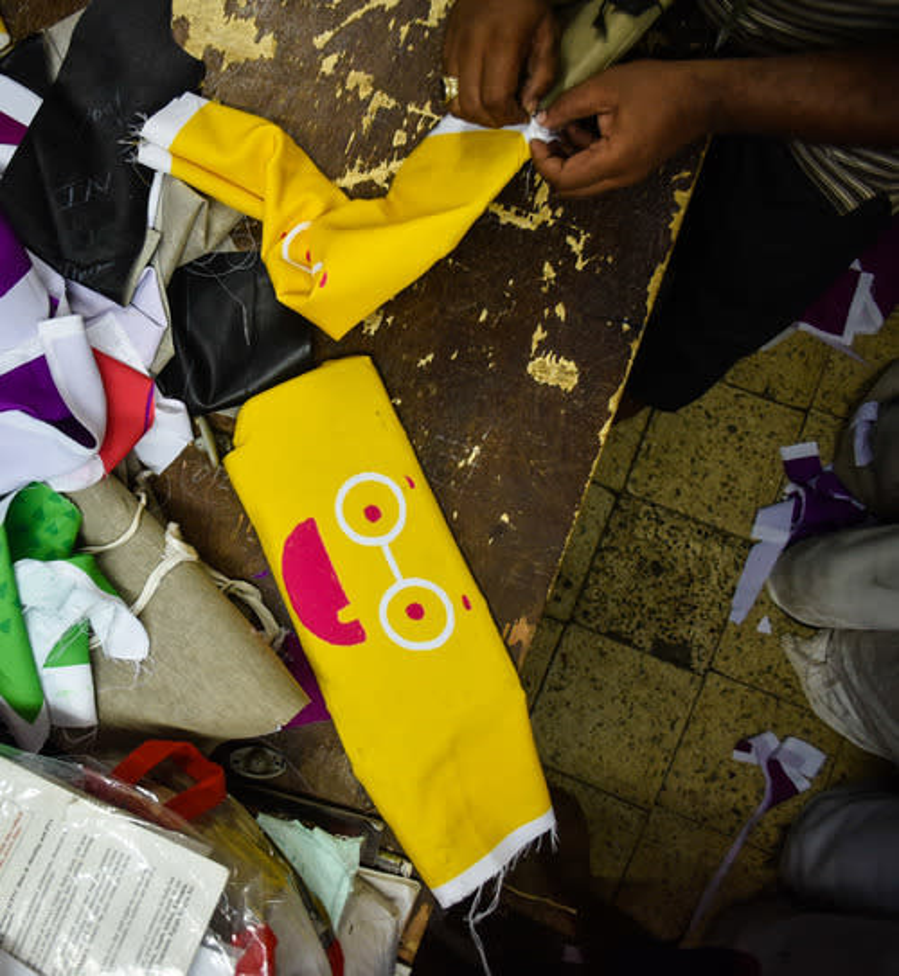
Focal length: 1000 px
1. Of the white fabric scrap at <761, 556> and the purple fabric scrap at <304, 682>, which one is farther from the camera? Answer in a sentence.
Between the purple fabric scrap at <304, 682> and the white fabric scrap at <761, 556>, the one lying at greater depth is the white fabric scrap.
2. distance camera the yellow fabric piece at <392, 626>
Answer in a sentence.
The yellow fabric piece at <392, 626> appears at a camera distance of 0.822 m.
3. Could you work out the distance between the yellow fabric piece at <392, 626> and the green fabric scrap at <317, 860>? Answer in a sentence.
A string stretched from the yellow fabric piece at <392, 626> to the green fabric scrap at <317, 860> would measure 0.199 m.
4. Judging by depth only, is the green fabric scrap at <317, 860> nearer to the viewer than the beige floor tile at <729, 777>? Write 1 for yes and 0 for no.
1
